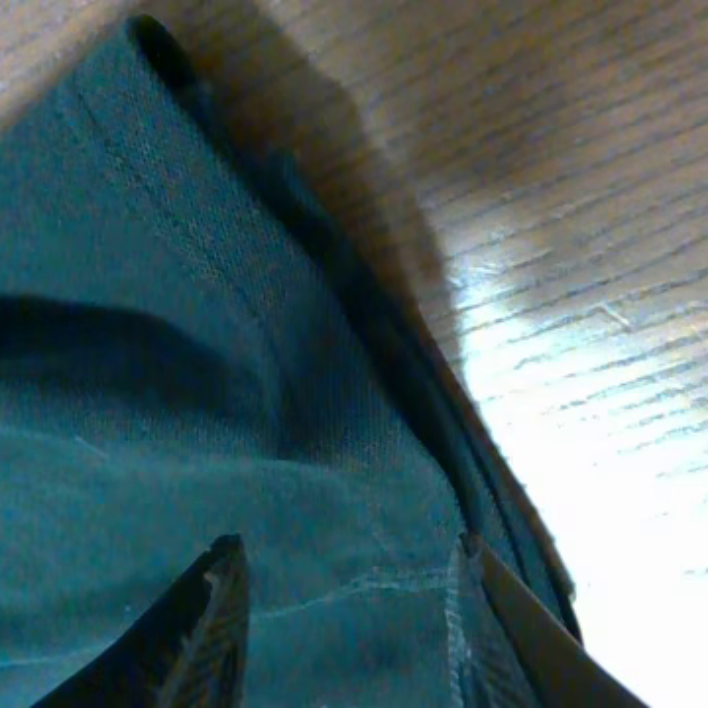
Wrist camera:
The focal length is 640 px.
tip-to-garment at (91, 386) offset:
left by 57 millimetres / up by 6 millimetres / forward by 51 millimetres
